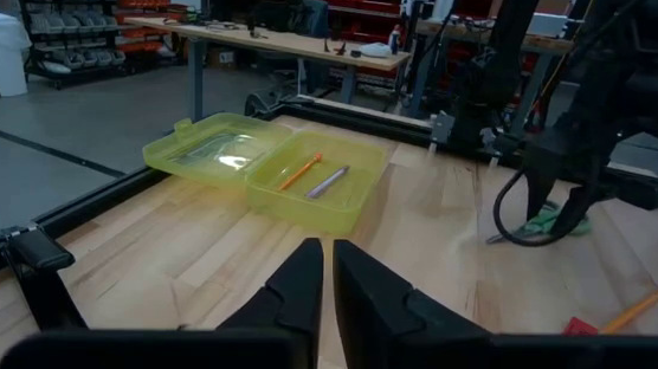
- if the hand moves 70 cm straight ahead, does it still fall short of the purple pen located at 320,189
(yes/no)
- No
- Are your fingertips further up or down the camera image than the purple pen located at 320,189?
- Down
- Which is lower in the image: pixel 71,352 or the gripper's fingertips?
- Pixel 71,352
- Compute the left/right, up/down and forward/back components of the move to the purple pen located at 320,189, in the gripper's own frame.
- Right 1.8 cm, down 11.2 cm, forward 38.2 cm
